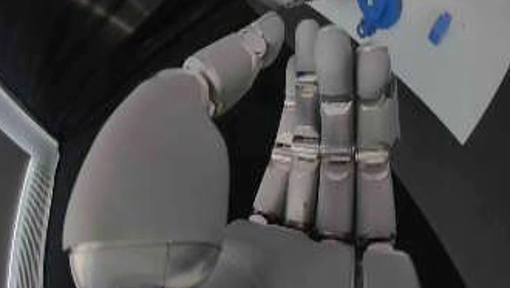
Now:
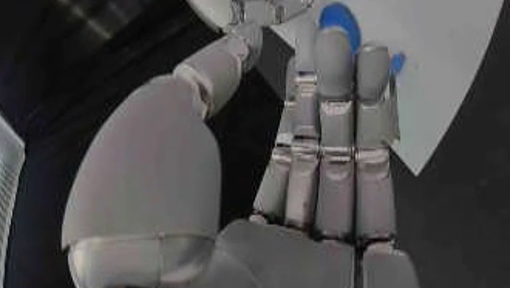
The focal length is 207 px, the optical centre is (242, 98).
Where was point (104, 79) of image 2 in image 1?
[130, 73]
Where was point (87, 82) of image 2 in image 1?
[113, 78]
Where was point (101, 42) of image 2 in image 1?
[124, 37]
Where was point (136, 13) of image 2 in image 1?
[157, 3]
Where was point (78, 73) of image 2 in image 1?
[103, 70]
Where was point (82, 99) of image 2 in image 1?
[110, 95]
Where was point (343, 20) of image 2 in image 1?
out of view
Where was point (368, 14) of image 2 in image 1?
out of view
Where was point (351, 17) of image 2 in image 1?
out of view
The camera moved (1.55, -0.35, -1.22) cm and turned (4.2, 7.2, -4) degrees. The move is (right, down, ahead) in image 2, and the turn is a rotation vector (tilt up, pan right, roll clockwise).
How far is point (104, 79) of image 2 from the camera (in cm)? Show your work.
Same point in image 1: (130, 73)
Lens distortion: too large to triangulate
Estimated depth ≈ 123.4 cm
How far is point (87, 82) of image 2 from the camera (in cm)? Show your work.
Same point in image 1: (113, 78)
Lens distortion: too large to triangulate
Estimated depth ≈ 122.3 cm
